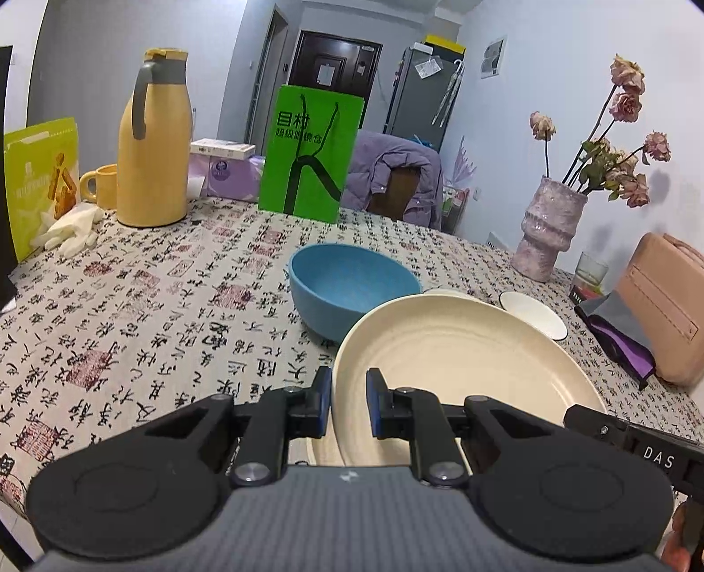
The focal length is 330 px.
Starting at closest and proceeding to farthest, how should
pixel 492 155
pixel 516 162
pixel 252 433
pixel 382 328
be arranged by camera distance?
1. pixel 252 433
2. pixel 382 328
3. pixel 516 162
4. pixel 492 155

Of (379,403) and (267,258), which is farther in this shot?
(267,258)

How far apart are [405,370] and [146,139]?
0.507 metres

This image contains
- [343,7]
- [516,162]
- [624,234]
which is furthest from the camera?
[343,7]

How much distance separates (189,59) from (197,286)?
9.353ft

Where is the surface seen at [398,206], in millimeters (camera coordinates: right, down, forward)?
(187, -324, 1320)

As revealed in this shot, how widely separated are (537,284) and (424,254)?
0.964 feet

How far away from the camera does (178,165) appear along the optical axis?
491 mm

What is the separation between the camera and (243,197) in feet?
2.288

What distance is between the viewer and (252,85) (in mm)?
2930

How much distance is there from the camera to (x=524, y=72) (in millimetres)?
1443

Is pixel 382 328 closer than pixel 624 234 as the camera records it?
Yes

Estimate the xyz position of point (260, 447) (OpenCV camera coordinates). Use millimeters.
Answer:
(-21, 36, 66)

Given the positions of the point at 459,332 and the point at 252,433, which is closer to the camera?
the point at 252,433

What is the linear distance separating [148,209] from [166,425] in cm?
52.9

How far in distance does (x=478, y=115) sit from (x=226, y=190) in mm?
2168

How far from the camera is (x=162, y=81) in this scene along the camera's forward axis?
15.45 inches

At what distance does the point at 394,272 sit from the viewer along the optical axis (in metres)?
0.407

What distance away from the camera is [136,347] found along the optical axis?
0.274 meters

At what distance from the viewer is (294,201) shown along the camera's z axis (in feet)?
2.204

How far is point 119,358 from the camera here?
0.829ft

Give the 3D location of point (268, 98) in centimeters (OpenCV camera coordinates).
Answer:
(-106.2, -241.6, 368.4)

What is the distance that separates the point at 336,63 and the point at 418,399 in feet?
16.569
